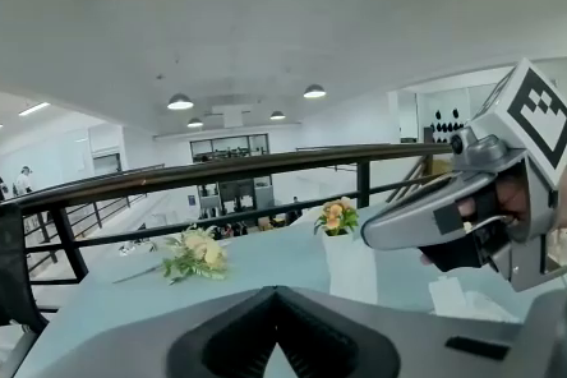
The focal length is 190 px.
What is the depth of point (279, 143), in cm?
660.3
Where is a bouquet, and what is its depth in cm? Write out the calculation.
Position in the image: (340, 217)
Edge pixels: (316, 220), (357, 214)
Size in the image = sqrt((357 - 316)^2 + (220 - 214)^2) = 41 px
Actual size ≈ 10.5 cm
Distance = focal length * actual size / size in the image = 190 * 10.5 / 41 = 48.7 cm
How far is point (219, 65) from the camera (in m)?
3.961
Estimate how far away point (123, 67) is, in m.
2.738
